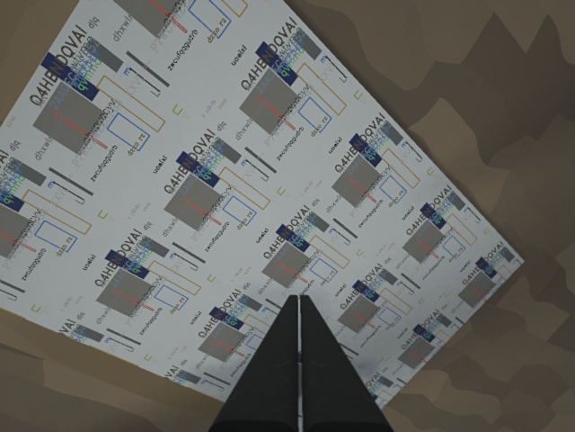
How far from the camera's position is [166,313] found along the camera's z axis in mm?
163

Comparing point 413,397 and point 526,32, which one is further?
point 413,397

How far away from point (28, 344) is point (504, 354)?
1.119ft

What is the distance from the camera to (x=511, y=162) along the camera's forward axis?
0.586 ft

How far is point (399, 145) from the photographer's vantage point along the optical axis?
0.159m

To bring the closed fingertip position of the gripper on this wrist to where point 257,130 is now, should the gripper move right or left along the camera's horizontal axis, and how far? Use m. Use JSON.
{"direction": "left", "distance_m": 0.021}

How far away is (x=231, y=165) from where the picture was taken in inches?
5.70

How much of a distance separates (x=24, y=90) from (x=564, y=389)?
18.25 inches

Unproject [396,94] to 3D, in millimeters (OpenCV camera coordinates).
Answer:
(60, -67, 152)

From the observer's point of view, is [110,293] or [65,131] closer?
[65,131]

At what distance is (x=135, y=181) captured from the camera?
13.9 centimetres

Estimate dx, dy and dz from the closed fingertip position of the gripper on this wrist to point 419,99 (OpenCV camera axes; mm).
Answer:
(69, -104, 29)

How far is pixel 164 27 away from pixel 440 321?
24.9 centimetres

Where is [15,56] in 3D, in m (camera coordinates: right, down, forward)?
(-0.115, -0.067, 0.116)

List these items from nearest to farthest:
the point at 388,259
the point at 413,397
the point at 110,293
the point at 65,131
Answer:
the point at 65,131
the point at 110,293
the point at 388,259
the point at 413,397

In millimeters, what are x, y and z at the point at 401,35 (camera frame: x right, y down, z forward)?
(59, -94, 143)

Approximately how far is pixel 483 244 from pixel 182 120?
20.8 cm

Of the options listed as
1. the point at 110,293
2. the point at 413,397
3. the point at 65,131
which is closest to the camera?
the point at 65,131

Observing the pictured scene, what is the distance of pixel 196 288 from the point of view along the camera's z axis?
0.162m

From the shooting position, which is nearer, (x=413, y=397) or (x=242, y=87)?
(x=242, y=87)

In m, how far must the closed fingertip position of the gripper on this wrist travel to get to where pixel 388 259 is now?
0.083

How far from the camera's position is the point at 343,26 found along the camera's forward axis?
13.7 cm

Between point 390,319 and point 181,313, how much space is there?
0.141 metres

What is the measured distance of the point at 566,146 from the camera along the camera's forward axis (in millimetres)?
183

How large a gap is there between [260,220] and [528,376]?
0.288 metres

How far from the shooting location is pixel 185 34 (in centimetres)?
12.5

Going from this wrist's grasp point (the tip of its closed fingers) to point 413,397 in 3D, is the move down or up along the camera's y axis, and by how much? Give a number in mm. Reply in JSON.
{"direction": "down", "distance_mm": 112}
